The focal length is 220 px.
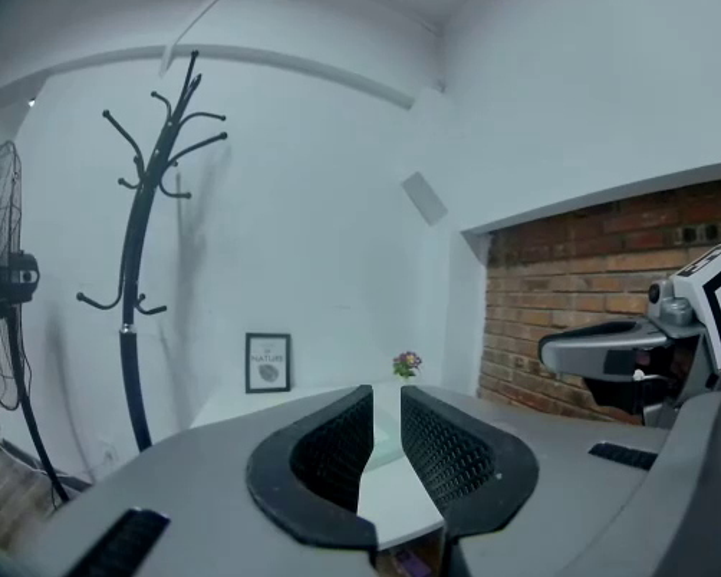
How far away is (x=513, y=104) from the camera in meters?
0.538

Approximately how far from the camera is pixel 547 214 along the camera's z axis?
520 millimetres

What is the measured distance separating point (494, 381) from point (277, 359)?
837 mm

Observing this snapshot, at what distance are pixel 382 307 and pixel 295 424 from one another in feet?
2.700

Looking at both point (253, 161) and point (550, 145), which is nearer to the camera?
point (550, 145)

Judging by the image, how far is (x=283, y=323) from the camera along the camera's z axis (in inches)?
30.27

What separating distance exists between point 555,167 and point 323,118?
920 millimetres

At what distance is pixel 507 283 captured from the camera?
2.437ft

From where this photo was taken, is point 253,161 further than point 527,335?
Yes

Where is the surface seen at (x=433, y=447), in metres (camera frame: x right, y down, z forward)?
(0.029, 0.067, 0.076)

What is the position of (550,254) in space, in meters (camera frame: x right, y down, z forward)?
(0.643, -0.111, 0.574)

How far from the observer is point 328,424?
77 millimetres

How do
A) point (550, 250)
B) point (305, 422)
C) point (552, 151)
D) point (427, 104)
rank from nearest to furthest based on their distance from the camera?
point (305, 422), point (552, 151), point (550, 250), point (427, 104)

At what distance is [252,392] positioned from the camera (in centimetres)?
67.0

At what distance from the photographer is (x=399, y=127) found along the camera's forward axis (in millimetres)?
929

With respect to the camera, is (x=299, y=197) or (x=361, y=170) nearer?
(x=299, y=197)

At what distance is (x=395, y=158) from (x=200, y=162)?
83.0 centimetres

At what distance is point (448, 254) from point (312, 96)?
94.9 cm

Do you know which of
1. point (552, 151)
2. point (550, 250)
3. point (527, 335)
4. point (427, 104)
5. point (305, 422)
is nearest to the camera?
point (305, 422)

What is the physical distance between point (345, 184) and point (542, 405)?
111.3cm

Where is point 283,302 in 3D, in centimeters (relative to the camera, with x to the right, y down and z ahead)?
(-27.7, 5.0, 77.1)

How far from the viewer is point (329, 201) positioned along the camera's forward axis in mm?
824

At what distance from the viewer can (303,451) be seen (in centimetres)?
6.4
